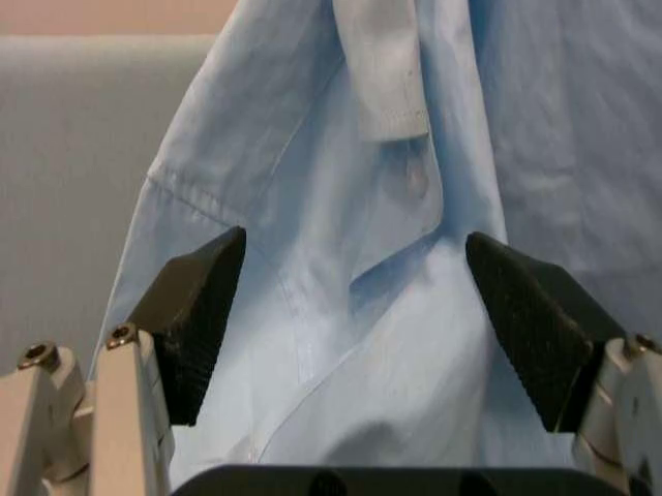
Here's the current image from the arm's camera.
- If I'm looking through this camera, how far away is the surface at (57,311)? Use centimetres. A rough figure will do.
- 44 centimetres
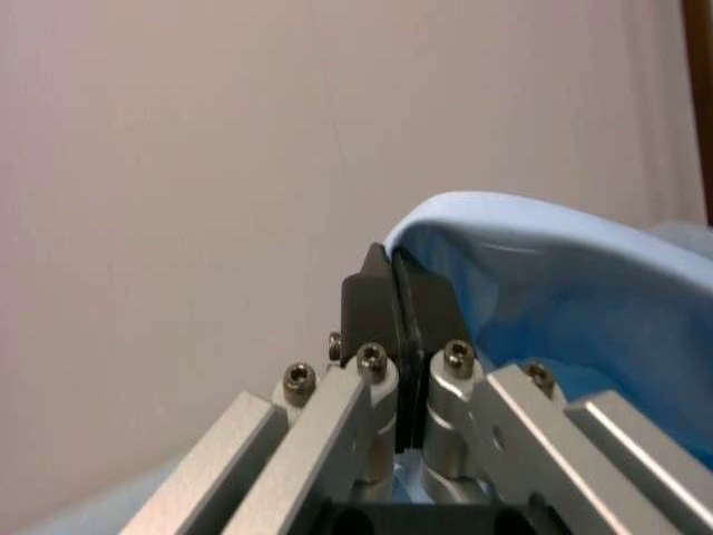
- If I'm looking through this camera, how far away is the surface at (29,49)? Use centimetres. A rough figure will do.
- 44 centimetres
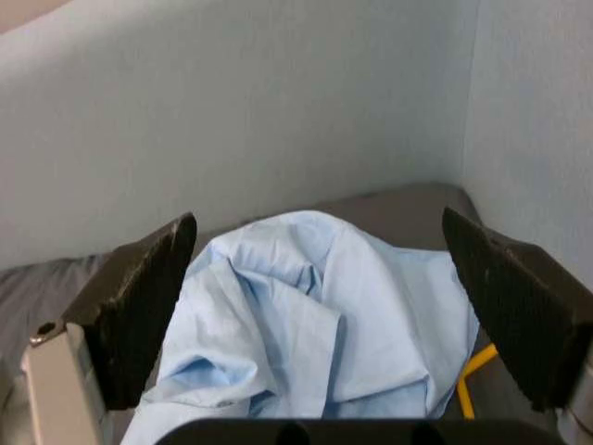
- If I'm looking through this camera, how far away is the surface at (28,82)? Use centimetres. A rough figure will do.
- 55 centimetres
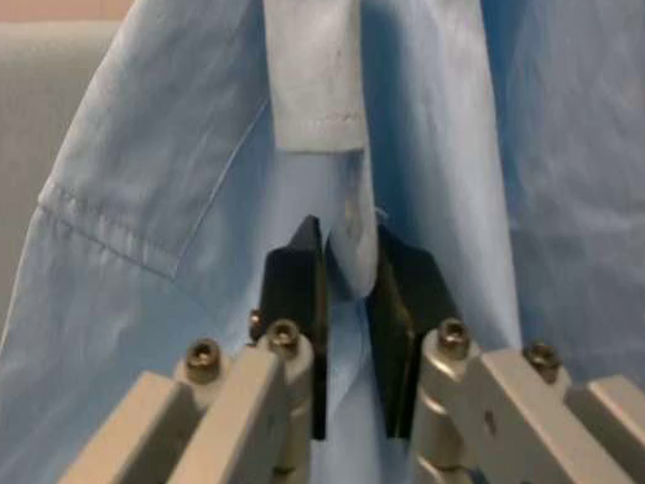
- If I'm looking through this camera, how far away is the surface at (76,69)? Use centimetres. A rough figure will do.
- 44 centimetres
